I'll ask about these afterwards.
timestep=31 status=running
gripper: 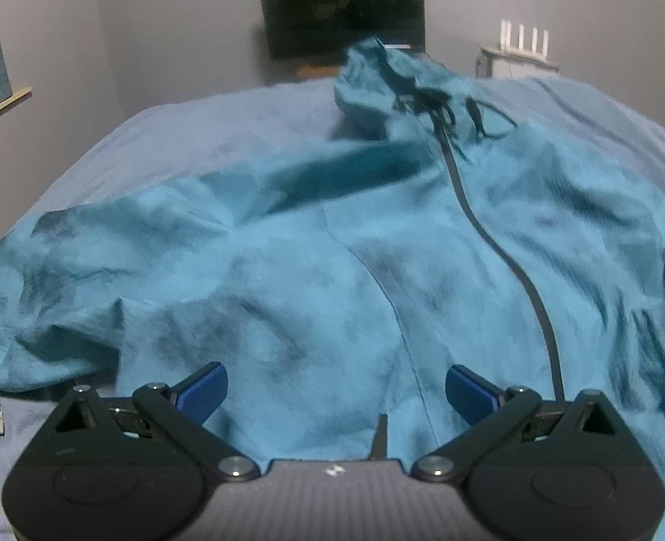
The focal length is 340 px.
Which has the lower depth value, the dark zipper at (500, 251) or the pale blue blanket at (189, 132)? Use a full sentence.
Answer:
Comparing the dark zipper at (500, 251) with the pale blue blanket at (189, 132), the nearer to the camera is the dark zipper.
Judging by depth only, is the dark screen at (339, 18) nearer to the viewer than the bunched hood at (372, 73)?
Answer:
No.
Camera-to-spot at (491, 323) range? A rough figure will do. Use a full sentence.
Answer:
From the viewpoint of this photo, the spot at (491, 323) is 24 centimetres away.
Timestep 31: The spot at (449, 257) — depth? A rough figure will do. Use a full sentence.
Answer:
Relative to the camera, the spot at (449, 257) sits at a depth of 28 centimetres.
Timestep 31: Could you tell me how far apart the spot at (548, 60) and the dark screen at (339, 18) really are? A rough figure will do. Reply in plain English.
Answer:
Straight-line distance, the spot at (548, 60) to the dark screen at (339, 18): 128 centimetres.
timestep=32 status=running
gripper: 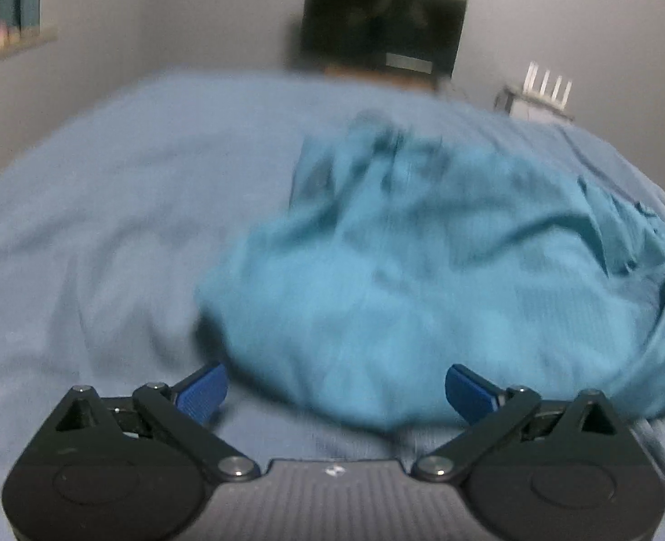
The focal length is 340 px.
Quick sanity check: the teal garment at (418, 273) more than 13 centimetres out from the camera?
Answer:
Yes.
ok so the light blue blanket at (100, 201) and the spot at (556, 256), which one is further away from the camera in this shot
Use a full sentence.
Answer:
Comparing the spot at (556, 256) and the light blue blanket at (100, 201), the more distant object is the light blue blanket at (100, 201).
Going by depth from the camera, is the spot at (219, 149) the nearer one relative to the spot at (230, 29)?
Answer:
Yes.
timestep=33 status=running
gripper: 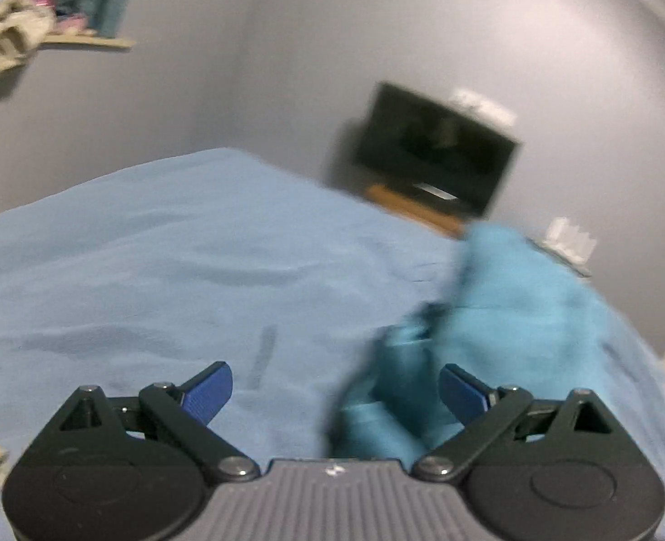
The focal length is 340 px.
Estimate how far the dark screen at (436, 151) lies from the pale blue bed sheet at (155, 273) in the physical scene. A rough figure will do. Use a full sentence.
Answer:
The pale blue bed sheet at (155, 273) and the dark screen at (436, 151) are 169 centimetres apart.
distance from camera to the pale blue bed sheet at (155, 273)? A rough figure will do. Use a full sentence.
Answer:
Looking through the camera, the pale blue bed sheet at (155, 273) is about 40 centimetres away.
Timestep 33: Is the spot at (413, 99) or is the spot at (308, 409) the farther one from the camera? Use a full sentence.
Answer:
Given the spot at (413, 99) and the spot at (308, 409), the farther one from the lens is the spot at (413, 99).
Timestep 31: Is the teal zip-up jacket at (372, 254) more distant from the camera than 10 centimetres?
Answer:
Yes.
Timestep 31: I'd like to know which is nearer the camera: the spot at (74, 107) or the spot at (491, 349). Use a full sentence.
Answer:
Of the spot at (74, 107) and the spot at (491, 349), the shallower in depth is the spot at (491, 349).
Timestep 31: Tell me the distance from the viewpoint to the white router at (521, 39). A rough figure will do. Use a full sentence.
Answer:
In camera coordinates, the white router at (521, 39) has a depth of 142 centimetres.
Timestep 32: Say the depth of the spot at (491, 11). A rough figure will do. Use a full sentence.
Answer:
The spot at (491, 11) lies at roughly 138 centimetres from the camera.
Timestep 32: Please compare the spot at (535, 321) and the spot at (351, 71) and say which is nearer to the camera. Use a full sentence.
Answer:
Checking the spot at (535, 321) against the spot at (351, 71), the one with less depth is the spot at (535, 321).
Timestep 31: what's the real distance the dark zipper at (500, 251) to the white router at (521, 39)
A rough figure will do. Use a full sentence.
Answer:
The actual distance between the dark zipper at (500, 251) and the white router at (521, 39) is close to 197 centimetres.
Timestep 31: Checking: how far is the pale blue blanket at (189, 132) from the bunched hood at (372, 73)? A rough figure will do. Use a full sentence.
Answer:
The straight-line distance between the pale blue blanket at (189, 132) and the bunched hood at (372, 73) is 39 centimetres.
